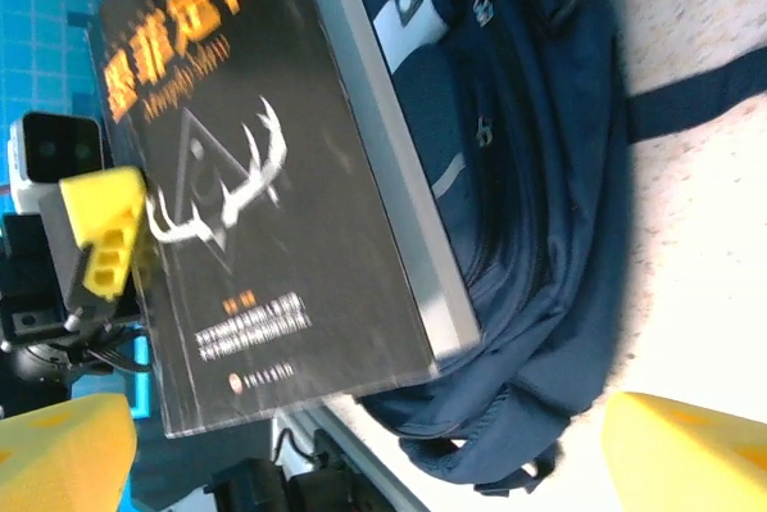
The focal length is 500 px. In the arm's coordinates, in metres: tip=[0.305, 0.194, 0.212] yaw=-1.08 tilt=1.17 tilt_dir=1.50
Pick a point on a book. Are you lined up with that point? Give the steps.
Book: pixel (267, 187)
Where the gripper would land if it went straight down: right of the image
Offset right in the image ≈ -0.091 m
Offset up in the image ≈ 0.055 m
Image right, in the arm's axes = (cos(yaw), sin(yaw)) = (cos(-1.08), sin(-1.08)) = (0.471, -0.882)
Image up, in the arm's axes = (-sin(yaw), cos(yaw)) = (0.882, 0.471)
Move = offset right * image right + offset up * image up = -0.091 * (0.471, -0.882) + 0.055 * (0.882, 0.471) = (0.006, 0.106) m
Goal = tip + move = (0.305, 0.194) + (0.006, 0.106) = (0.311, 0.300) m
Distance to move = sqrt(0.006^2 + 0.106^2) = 0.106 m
Lined up (within 0.02 m)? 0.106 >= 0.02, so no
